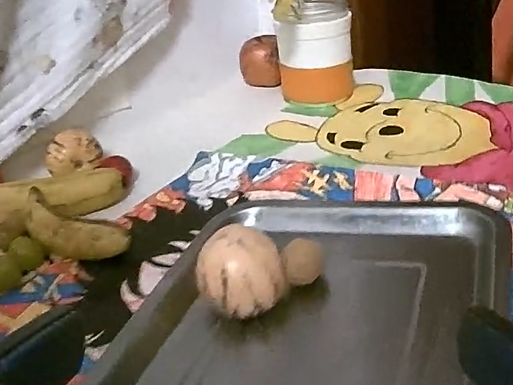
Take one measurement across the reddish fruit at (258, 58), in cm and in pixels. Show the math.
Real size: about 5.9 cm
Edges: (256, 37), (261, 87)
Size in the image = sqrt((261 - 256)^2 + (87 - 37)^2) = 50 px
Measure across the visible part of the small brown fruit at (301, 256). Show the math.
Real size: about 2.8 cm
Edges: (300, 238), (303, 286)
Size in the image = sqrt((303 - 300)^2 + (286 - 238)^2) = 48 px
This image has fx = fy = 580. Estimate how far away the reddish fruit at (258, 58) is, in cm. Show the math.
Depth = focal length * real size / size in the image = 580 * 5.9 / 50 = 68.4 cm
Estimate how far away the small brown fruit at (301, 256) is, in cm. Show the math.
Depth = focal length * real size / size in the image = 580 * 2.8 / 48 = 33.8 cm
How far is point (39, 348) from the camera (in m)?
0.10
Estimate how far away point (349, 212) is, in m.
0.38
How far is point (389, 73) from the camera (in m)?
0.64
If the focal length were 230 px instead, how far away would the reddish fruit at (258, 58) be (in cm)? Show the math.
Depth = focal length * real size / size in the image = 230 * 5.9 / 50 = 27.1 cm
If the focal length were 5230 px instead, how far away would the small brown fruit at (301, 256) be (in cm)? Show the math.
Depth = focal length * real size / size in the image = 5230 * 2.8 / 48 = 305.1 cm
